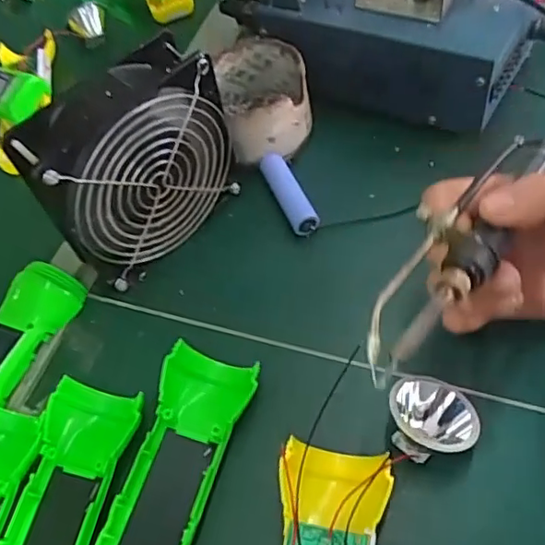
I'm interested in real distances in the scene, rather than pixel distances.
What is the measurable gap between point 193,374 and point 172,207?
109mm

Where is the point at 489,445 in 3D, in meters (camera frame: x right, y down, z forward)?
(0.110, 0.088, 0.295)

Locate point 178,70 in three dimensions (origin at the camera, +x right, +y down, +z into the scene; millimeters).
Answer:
(-51, -109, 309)

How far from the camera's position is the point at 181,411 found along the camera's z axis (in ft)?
1.022

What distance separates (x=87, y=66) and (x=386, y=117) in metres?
0.298

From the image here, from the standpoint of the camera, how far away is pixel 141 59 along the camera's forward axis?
331mm

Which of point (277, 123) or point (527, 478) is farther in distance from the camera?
point (277, 123)

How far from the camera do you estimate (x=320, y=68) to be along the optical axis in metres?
0.425

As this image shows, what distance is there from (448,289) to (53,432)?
21.7 cm

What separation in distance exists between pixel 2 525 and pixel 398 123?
36.0 cm

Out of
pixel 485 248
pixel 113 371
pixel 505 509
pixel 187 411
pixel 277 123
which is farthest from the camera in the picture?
pixel 277 123

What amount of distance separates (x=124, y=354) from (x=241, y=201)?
134 millimetres

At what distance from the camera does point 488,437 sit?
29.6 cm

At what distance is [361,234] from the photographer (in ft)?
1.254

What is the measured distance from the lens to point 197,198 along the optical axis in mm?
378

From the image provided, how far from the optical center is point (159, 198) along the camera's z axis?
0.352m

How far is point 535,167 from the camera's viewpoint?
30.2 centimetres

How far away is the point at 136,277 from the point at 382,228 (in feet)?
0.549

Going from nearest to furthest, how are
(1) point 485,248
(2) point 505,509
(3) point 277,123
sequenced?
(1) point 485,248 < (2) point 505,509 < (3) point 277,123

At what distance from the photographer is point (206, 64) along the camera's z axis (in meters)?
0.319

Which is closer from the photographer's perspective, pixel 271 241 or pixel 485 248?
pixel 485 248

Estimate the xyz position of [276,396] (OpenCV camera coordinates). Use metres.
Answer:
(0.002, 0.069, 0.323)

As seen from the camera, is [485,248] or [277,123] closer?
[485,248]
